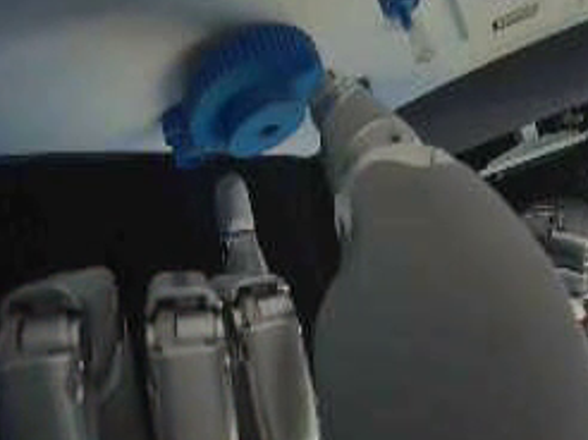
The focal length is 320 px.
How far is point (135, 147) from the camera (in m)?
0.15
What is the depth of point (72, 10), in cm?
6.3
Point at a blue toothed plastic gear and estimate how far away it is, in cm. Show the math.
Location: (252, 87)
Edges: (215, 44), (267, 147)
Size in the image = √((267 − 215)² + (147 − 44)²) = 115 px
Physical size ≈ 4.1 cm
Distance from the camera = focal length × physical size ÷ size in the image = 320 × 4.1 ÷ 115 = 11.4 cm
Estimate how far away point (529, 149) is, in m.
1.25
